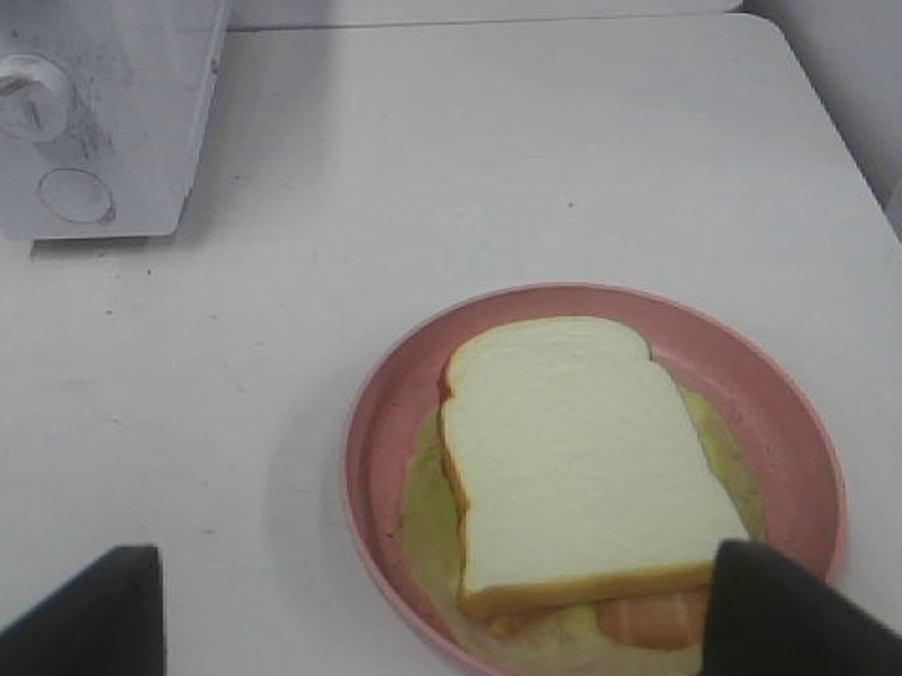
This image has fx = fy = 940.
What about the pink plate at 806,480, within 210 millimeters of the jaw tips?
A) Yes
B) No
B
